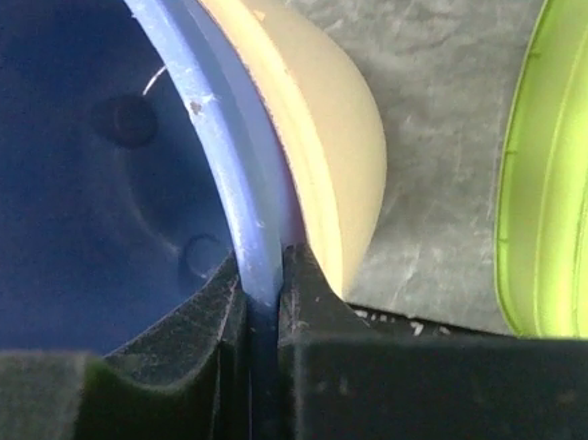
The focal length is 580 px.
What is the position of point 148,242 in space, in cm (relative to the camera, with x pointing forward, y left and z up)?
(29.3, 7.3, -1.1)

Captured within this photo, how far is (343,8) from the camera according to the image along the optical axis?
36.9 centimetres

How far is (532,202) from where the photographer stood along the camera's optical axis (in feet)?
1.034

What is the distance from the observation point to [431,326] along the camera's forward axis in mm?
407

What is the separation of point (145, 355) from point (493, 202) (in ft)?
1.093

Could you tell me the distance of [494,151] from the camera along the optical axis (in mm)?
366

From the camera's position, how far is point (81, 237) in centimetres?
28.3

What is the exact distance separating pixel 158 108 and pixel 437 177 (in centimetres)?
18.8

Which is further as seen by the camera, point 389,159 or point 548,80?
point 389,159

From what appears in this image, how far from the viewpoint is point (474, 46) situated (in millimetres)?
353

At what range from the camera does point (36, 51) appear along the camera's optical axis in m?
0.250

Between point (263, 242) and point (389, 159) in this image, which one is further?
point (389, 159)

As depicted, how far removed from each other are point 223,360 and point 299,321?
1.8 centimetres

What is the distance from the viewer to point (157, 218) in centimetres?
29.5

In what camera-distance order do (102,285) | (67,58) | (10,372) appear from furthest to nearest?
(102,285), (67,58), (10,372)

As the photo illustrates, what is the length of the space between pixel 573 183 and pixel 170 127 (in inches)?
7.91

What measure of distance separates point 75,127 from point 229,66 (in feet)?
0.635

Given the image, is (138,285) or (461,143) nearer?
(138,285)

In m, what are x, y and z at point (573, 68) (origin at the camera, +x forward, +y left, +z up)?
(0.280, -0.138, 0.075)

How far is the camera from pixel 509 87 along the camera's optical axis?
1.158ft

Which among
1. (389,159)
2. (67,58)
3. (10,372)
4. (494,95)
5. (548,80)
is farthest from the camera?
(389,159)

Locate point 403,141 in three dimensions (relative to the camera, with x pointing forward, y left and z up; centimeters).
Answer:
(38.0, -7.2, 5.2)

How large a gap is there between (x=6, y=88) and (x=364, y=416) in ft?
0.880
